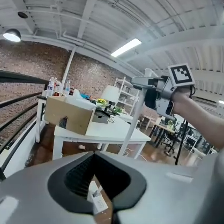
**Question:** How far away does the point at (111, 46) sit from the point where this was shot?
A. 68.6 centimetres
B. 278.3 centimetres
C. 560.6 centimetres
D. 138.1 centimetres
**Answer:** B

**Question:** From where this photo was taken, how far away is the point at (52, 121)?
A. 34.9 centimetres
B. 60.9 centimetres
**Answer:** A

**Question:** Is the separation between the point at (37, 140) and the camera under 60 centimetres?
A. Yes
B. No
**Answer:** B

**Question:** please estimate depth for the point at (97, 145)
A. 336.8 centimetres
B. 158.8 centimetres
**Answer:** B

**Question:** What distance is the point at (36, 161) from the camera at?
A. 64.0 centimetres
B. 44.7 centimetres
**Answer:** A

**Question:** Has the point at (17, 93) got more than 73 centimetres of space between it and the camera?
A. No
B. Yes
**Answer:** B

